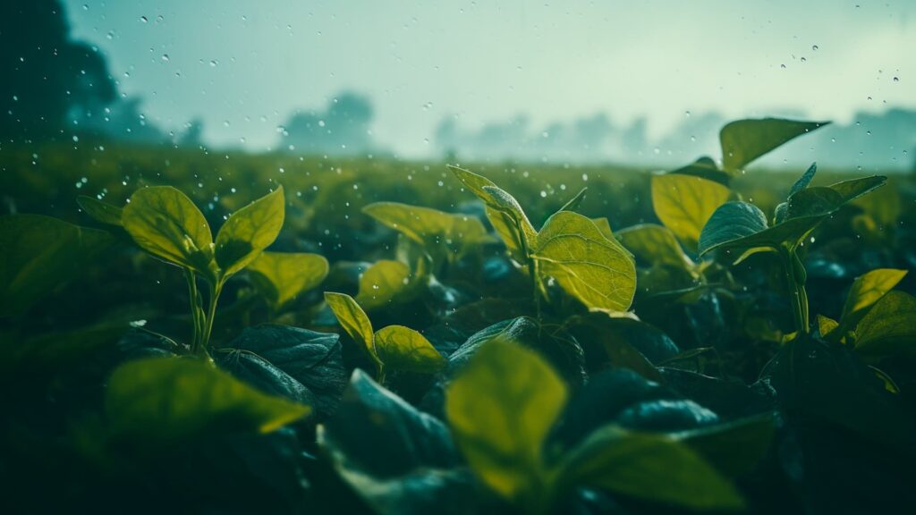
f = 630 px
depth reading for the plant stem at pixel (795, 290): 34 cm
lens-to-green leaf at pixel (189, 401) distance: 22 cm
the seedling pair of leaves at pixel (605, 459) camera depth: 19 cm
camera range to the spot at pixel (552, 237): 32 cm
